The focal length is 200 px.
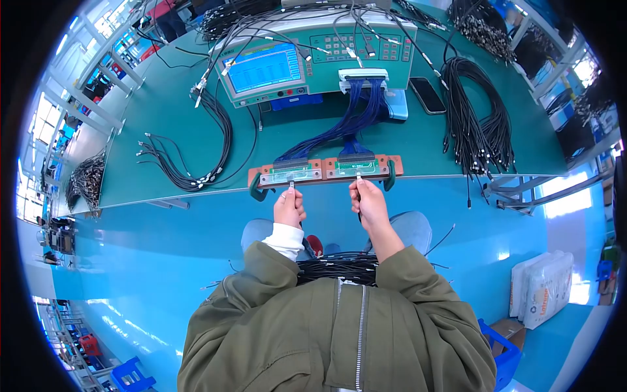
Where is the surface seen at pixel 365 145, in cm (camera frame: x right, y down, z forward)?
(9.6, -12.8, 44.8)

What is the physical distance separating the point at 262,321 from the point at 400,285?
244mm

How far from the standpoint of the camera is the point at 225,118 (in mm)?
503

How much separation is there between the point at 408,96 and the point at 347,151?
0.28 meters

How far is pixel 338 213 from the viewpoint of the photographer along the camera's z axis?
1173mm

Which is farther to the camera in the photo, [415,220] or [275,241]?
[415,220]

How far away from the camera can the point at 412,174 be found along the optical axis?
44.2cm

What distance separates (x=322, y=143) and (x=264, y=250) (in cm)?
27.4

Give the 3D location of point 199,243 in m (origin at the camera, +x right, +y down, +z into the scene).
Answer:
(-0.985, 0.335, 1.334)

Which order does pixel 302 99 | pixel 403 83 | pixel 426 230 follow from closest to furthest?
pixel 403 83, pixel 302 99, pixel 426 230

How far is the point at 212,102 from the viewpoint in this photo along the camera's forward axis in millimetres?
522

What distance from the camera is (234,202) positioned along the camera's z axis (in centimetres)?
120.2

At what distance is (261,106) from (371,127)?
310 millimetres

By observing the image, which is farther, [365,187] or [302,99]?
[302,99]

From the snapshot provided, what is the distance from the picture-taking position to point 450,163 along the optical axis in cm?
44.7

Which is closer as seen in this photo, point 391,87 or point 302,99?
point 391,87

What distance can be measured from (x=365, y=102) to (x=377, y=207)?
21.6 cm

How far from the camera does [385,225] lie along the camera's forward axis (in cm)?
37.6

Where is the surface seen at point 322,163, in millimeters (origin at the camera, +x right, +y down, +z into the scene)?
(-4, -85, 447)

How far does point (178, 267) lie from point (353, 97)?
187.9 centimetres

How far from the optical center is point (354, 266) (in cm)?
48.7

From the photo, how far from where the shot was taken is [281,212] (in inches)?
15.70

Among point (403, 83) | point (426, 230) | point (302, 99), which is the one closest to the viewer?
point (403, 83)
